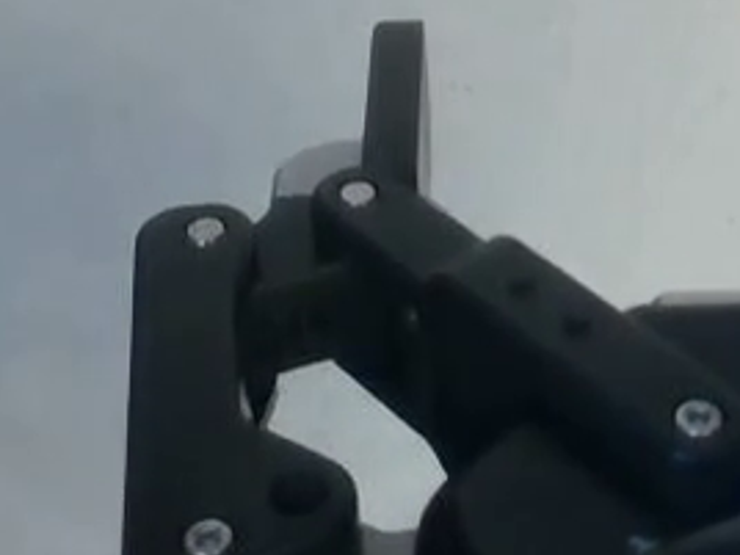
As far as I can tell, point (109, 368) is 55.5 centimetres from the camera.
As far as I can tell, point (299, 120) is 48.2 centimetres from the camera.
As far as I can tell, point (98, 45) is 47.4 centimetres from the camera.
As far as I can tell, point (81, 374) is 55.7 centimetres from the camera.
As far as I can tell, point (719, 51) is 45.1 centimetres from the camera.
As far as I can tell, point (407, 9) is 45.5 centimetres from the camera.
